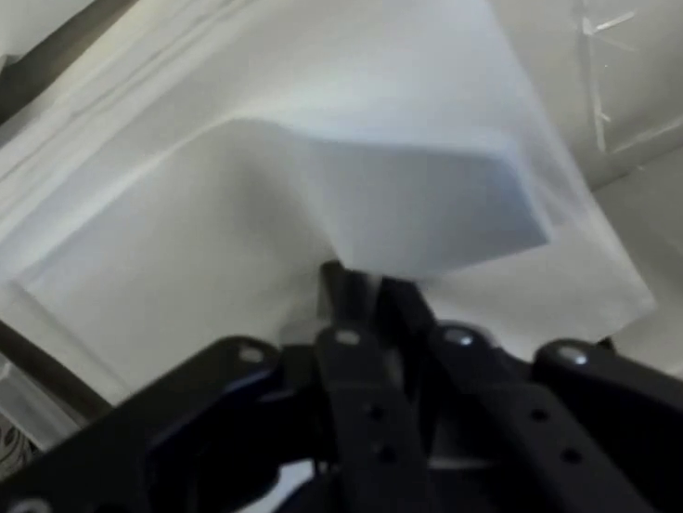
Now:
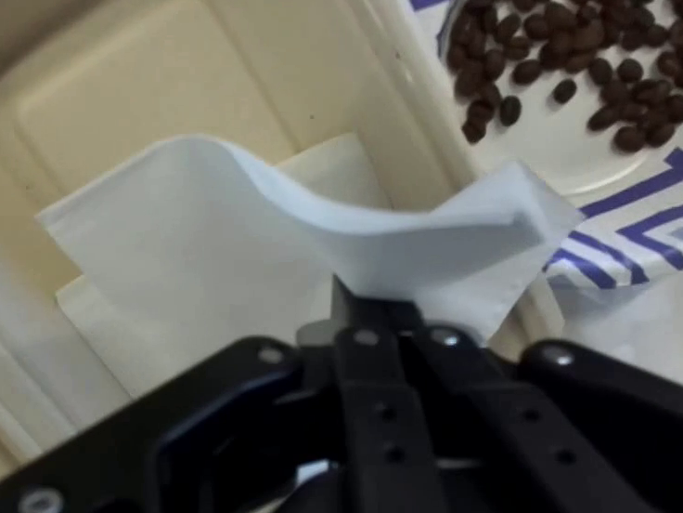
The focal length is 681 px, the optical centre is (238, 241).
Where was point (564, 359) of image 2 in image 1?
on the gripper
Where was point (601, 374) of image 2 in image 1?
on the gripper
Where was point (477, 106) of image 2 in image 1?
out of view
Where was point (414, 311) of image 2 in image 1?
on the gripper
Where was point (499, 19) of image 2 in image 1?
out of view
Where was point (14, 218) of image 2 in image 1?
out of view
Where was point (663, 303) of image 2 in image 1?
out of view
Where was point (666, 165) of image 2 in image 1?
out of view
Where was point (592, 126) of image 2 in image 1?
out of view
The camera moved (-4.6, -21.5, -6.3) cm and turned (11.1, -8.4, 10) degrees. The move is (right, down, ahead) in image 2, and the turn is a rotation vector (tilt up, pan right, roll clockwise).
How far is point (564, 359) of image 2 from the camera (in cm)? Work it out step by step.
Same point in image 1: it moves with the camera, so can't triangulate
Estimated depth ≈ 11.8 cm
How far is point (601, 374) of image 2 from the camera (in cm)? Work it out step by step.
Same point in image 1: it moves with the camera, so can't triangulate
Estimated depth ≈ 11.4 cm
